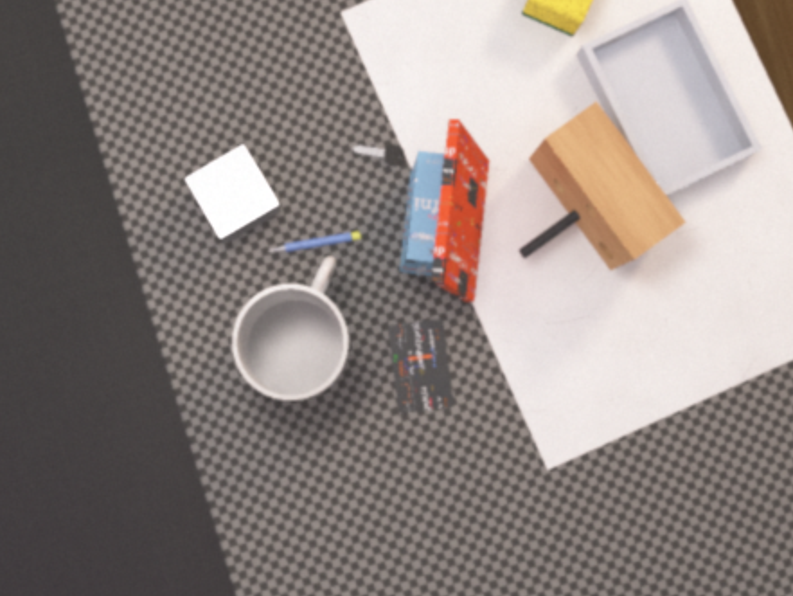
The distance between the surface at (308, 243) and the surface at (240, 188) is 8.5 cm.
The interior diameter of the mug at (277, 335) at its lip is 9.2 cm.
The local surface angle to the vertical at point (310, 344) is 90°.
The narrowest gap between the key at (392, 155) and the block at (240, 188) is 9.1 cm.
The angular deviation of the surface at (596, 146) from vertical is 90°.
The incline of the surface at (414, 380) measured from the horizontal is 0°.
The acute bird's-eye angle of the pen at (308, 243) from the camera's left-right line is 10°.
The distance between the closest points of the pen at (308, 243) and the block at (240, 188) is 2.7 cm.
